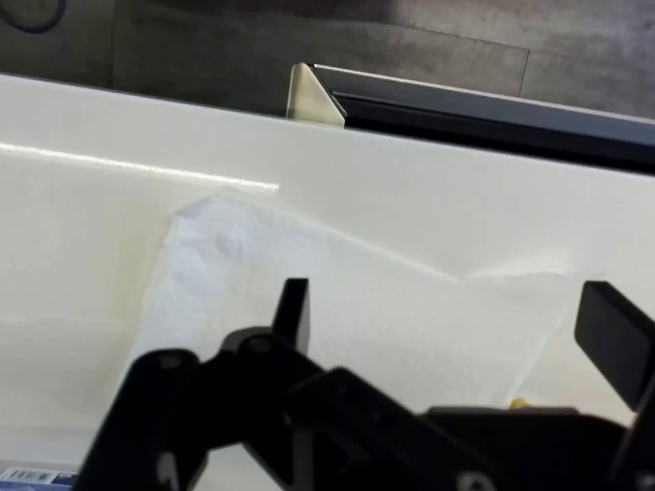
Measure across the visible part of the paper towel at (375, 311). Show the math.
Actual span ~ 29.3 cm
Endpoints: (154, 271), (544, 342)
Span in pixels = sqrt((544 - 154)**2 + (342 - 271)**2) = 396 px
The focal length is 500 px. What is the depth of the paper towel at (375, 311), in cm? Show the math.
Depth = focal length * actual span / span in pixels = 500 * 29.3 / 396 = 37.0 cm
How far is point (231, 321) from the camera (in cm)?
36.2
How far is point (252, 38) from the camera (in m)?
1.29
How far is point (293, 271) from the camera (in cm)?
35.6
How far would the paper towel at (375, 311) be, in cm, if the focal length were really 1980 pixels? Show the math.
Depth = focal length * actual span / span in pixels = 1980 * 29.3 / 396 = 146.5 cm
